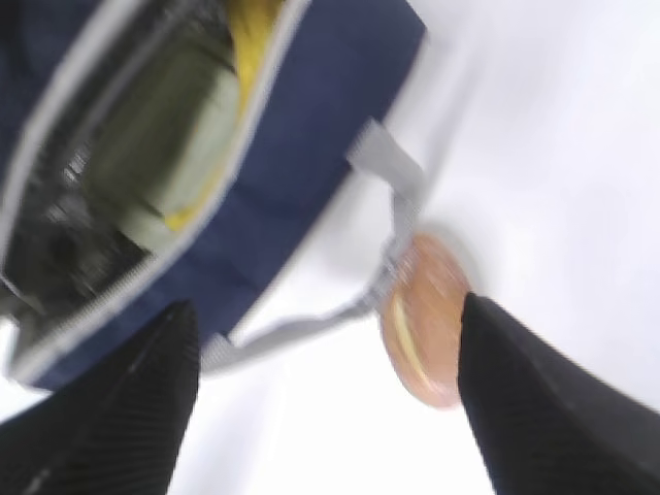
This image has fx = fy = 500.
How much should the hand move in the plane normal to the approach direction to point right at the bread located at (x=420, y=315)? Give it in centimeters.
Right: 5.9 cm and down: 10.3 cm.

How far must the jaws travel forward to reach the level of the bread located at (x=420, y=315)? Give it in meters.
0.158 m.

